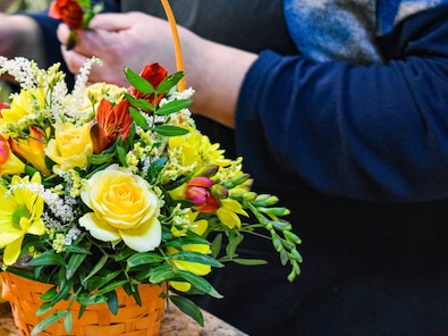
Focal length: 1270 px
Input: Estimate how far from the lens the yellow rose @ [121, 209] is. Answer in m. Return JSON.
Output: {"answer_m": 1.10}
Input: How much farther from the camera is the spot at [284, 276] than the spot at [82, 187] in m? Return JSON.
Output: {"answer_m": 0.46}
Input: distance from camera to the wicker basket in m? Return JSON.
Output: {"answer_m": 1.18}
